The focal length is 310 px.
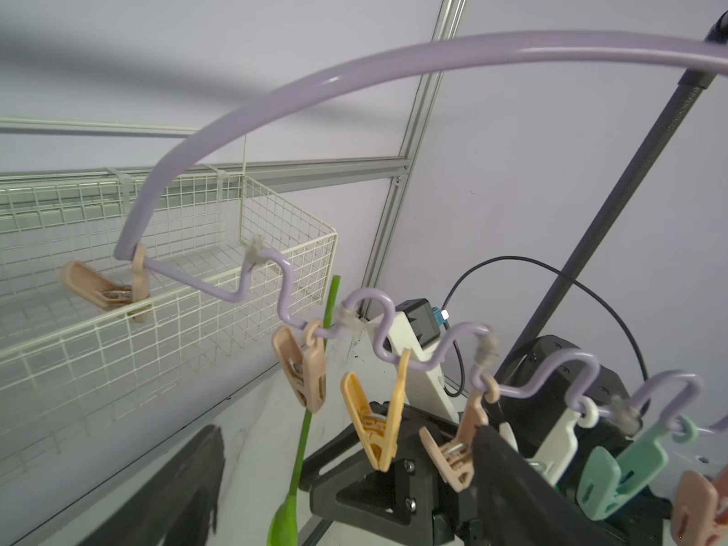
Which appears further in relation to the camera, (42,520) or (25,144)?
(42,520)

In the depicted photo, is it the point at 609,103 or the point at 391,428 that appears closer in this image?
the point at 391,428

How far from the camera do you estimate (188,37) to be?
26.5 centimetres

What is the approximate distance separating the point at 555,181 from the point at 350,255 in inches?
16.64

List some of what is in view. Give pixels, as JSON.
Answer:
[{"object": "beige peg", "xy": [304, 373]}]

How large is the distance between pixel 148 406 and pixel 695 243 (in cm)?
83.7

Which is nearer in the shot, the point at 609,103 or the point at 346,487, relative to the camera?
the point at 346,487

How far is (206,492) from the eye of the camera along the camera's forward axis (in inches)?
3.05

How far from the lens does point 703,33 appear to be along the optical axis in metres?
0.42

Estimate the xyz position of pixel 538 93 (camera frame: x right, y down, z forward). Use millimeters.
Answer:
(299, -292, 539)

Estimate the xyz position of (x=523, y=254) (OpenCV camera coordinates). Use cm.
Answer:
(31.5, -3.6, 62.2)

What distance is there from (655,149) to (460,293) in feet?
1.54

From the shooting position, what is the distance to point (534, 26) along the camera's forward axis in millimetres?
516

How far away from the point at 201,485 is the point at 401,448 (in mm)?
152

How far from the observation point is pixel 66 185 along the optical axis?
0.22 metres

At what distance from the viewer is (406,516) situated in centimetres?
19.4

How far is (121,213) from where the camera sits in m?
0.26

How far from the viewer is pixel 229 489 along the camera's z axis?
1.437 feet
